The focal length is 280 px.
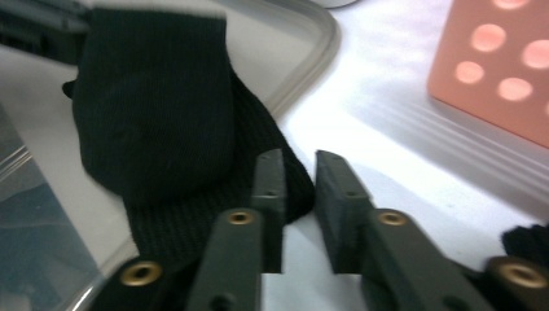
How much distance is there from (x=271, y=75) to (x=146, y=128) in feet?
0.235

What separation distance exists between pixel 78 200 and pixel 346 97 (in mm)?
139

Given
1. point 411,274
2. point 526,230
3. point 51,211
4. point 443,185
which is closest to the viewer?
point 411,274

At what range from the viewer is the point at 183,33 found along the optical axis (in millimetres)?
115

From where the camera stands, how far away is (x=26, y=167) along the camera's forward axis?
0.151 metres

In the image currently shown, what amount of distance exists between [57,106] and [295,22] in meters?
0.155

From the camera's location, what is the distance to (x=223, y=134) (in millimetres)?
106

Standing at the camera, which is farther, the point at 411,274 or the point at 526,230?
the point at 526,230

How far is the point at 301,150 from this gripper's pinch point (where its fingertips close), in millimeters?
15

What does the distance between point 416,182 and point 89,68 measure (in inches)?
5.37

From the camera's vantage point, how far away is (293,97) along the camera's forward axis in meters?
0.141

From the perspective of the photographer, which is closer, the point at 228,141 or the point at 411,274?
the point at 411,274

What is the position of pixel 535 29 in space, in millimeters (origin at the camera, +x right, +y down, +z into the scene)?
(74, -36, 80)

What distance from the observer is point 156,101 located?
11.0cm

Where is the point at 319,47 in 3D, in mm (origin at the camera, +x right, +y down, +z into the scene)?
(25, -59, 153)

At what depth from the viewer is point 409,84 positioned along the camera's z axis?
0.436ft

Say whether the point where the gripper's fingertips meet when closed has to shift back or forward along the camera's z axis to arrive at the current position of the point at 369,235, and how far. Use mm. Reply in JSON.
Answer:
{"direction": "back", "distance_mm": 47}

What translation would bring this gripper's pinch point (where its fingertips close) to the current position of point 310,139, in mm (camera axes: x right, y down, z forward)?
(8, -14, 17)

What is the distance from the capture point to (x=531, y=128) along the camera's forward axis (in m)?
0.103

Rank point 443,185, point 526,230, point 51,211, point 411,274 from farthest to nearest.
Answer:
point 51,211
point 443,185
point 526,230
point 411,274

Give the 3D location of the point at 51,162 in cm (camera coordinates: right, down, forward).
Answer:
(-11.9, 0.4, 15.0)

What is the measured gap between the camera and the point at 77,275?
0.379ft

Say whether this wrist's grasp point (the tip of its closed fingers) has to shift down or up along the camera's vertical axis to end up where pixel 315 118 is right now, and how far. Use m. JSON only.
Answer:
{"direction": "up", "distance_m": 0.024}

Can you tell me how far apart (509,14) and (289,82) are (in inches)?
3.47

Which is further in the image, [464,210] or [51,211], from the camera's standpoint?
[51,211]

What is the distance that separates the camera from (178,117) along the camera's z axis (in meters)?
0.112
